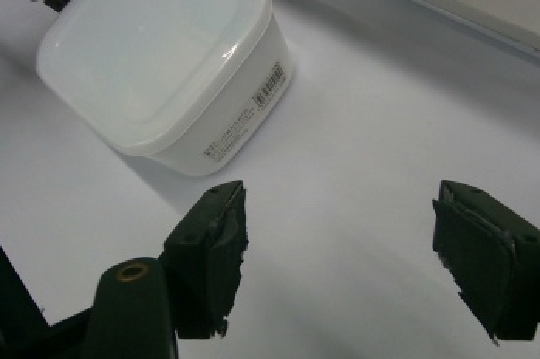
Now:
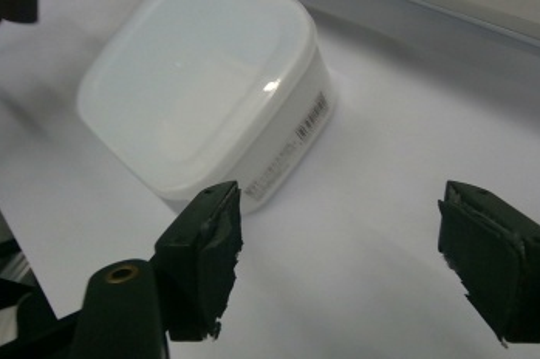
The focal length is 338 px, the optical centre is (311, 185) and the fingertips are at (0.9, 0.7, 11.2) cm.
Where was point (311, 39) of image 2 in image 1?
[267, 9]
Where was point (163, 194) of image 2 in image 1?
[122, 150]
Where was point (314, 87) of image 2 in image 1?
[271, 57]
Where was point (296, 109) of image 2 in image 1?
[252, 76]
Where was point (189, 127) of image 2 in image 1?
[149, 89]
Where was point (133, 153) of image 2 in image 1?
[94, 112]
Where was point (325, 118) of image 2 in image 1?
[283, 87]
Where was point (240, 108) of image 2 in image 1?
[198, 72]
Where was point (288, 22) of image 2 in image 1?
out of view
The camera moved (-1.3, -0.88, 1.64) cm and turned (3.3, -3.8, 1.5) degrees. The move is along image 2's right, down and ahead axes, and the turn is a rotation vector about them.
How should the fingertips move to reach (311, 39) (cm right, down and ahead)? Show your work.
Same point in image 1: (267, 9)
Lens distortion: small
Without the rotation = (267, 9) rotated by (-3.3, 3.8, -1.5) degrees = (286, 35)
Disparity in x = 286 - 311 = -25 px
Pixels from centre = 286 - 311 = -25 px
Depth = (focal length * move right - pixels from centre * move ahead) / disparity = (338 * (-1.3) - (-25) * 1.64) / (-25) = (-439.4 - (-41)) / (-25) = -398.4 / (-25) = 15.9 cm
Right of the camera = (x - centre x) * depth / focal length = (311 - 311) * 15.9 / 338 = 0.0 cm
Down from the camera = (y - centre y) * depth / focal length = (39 - 185) * 15.9 / 338 = -6.9 cm
Offset = (right, down, depth) - fingertips = (0.0, -6.9, 15.9) - (0.9, 0.7, 11.2) = (-0.9, -7.6, 4.7) cm
Between the fingers? no
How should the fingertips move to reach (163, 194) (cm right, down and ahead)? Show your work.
Same point in image 1: (122, 150)
Lens distortion: small
Without the rotation = (122, 150) rotated by (-3.3, 3.8, -1.5) degrees = (151, 175)
Disparity in y = 175 - 194 = -19 px
Pixels from centre = 175 - 185 = -10 px
Depth = (focal length * move down - pixels from centre * move ahead) / disparity = (338 * (-0.88) - (-10) * 1.64) / (-19) = (-297.44 - (-16.4)) / (-19) = -281.04 / (-19) = 14.8 cm
Right of the camera = (x - centre x) * depth / focal length = (163 - 311) * 14.8 / 338 = -6.5 cm
Down from the camera = (y - centre y) * depth / focal length = (194 - 185) * 14.8 / 338 = 0.4 cm
Offset = (right, down, depth) - fingertips = (-6.5, 0.4, 14.8) - (0.9, 0.7, 11.2) = (-7.4, -0.3, 3.6) cm
Between the fingers? no
